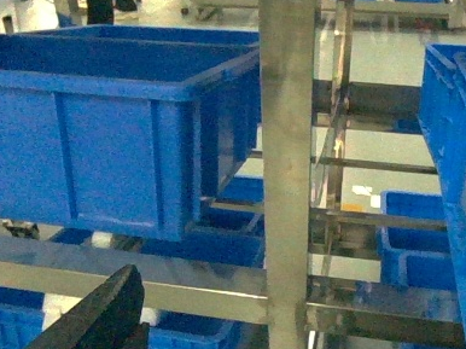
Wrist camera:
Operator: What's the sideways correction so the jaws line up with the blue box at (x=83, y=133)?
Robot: Probably 22.5cm left.
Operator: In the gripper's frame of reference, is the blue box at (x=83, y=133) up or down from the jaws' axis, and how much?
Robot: It's 15.3cm down in the gripper's frame.
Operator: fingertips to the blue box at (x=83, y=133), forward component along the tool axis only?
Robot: 35.7cm ahead.
